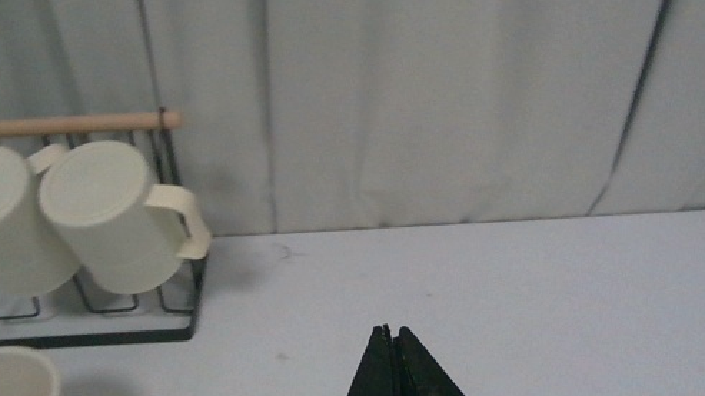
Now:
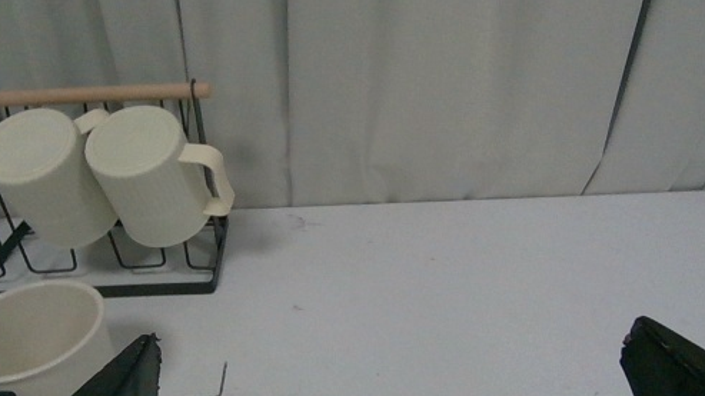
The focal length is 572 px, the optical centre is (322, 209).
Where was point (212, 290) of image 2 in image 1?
[189, 337]
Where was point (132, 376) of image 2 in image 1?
on the gripper
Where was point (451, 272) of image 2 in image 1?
[450, 310]
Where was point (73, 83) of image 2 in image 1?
[31, 109]
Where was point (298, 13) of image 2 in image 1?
[278, 31]
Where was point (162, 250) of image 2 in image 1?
[133, 296]
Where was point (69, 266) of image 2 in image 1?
[31, 312]
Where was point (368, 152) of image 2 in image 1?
[358, 176]
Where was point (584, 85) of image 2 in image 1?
[592, 103]
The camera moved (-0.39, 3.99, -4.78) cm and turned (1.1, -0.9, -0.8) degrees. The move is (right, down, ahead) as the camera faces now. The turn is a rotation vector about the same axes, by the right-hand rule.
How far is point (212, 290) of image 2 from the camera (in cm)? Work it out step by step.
Same point in image 1: (189, 337)
Lens distortion: small
Without the rotation = (189, 337) rotated by (-1.1, 0.9, 0.8) degrees = (196, 346)
Shift in y = 346 - 290 = 56 px
Pixels from centre = 346 - 209 = 137 px
Depth = (focal length · move down - pixels from centre · move ahead) / shift = (572 · 3.99 - 137 · (-4.78)) / 56 = (2282.28 - (-654.86)) / 56 = 2937.14 / 56 = 52.4 cm
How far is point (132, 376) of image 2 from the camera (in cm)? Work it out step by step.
Same point in image 1: it moves with the camera, so can't triangulate
Estimated depth ≈ 8.8 cm
